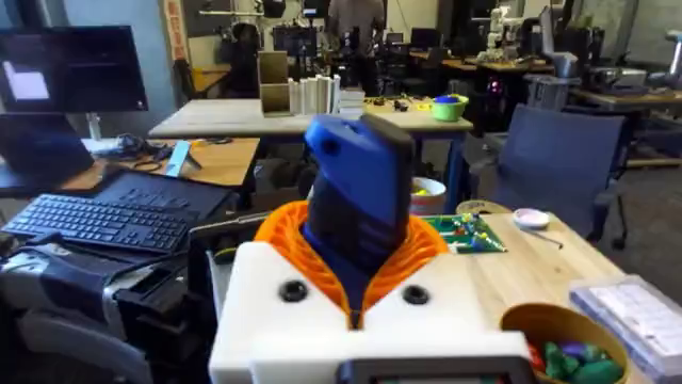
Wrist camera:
Q1. Give the depth of the spot at 607,66 relative to the camera. Use cm. Format: JSON
A1. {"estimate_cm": 449}

Q2. Taking the spot at 104,168 as the reference, how far behind it is the spot at 644,189 in depth (cm)? Format: JSON
A2. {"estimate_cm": 181}

Q3. Distance of the spot at 276,86 from camera < 200 cm? Format: JSON
A3. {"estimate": false}

Q4. Estimate the distance that separates the spot at 276,86 and the spot at 104,168. Use cm. Format: JSON
A4. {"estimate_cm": 111}

